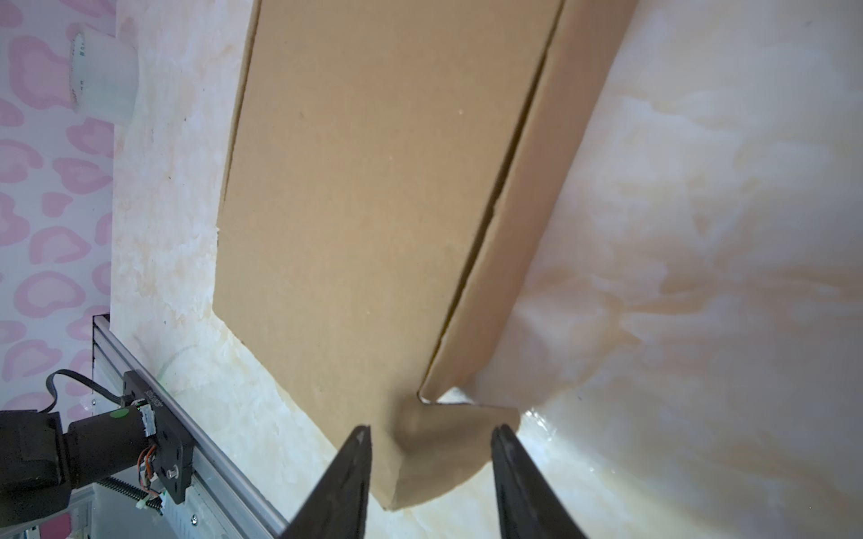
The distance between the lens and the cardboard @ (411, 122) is 9.3 cm.
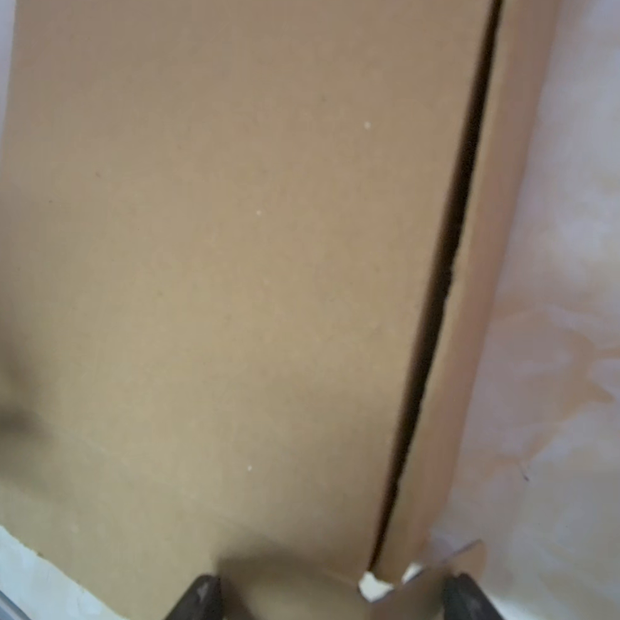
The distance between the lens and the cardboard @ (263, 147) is 8.6 cm.
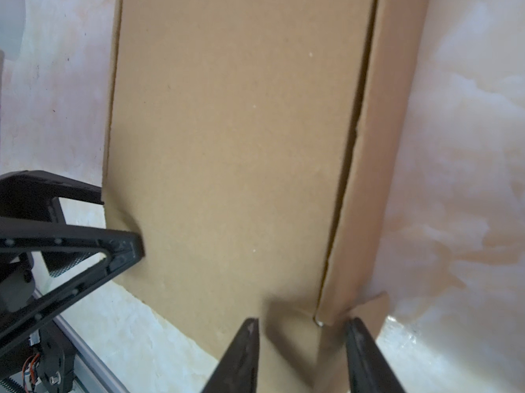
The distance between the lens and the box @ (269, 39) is 9.2 cm.
